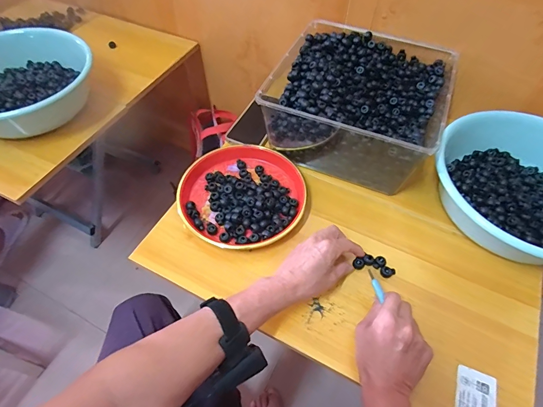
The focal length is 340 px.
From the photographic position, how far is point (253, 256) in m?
0.555

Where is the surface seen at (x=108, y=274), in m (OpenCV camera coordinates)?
(-0.491, 0.213, 1.029)

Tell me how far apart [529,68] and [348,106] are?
0.304 metres

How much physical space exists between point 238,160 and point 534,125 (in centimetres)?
49.1

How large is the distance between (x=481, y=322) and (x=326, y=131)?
36.1 cm

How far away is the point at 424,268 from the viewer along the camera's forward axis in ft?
1.806

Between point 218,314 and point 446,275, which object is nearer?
point 218,314

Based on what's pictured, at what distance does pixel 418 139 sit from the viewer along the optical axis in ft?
1.833

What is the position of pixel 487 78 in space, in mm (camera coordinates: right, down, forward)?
(390, -225, 616)

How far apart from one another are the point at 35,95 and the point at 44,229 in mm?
568

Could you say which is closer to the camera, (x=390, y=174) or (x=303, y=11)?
(x=390, y=174)

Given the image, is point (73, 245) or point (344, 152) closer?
point (344, 152)

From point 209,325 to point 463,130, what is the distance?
1.692ft

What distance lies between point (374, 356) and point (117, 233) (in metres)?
0.924

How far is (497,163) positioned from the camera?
23.20 inches

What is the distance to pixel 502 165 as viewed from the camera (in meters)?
0.583

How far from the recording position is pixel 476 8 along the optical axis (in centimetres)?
56.5

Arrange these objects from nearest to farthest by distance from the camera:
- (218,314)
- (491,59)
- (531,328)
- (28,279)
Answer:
(218,314) → (531,328) → (491,59) → (28,279)

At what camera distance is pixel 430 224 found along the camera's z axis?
0.598 metres

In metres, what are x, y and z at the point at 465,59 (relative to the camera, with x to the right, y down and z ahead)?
(0.351, -0.260, 0.619)

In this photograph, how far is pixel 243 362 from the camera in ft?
1.356

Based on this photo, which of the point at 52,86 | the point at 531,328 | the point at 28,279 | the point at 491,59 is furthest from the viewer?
the point at 28,279

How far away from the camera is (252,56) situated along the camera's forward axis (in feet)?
2.728
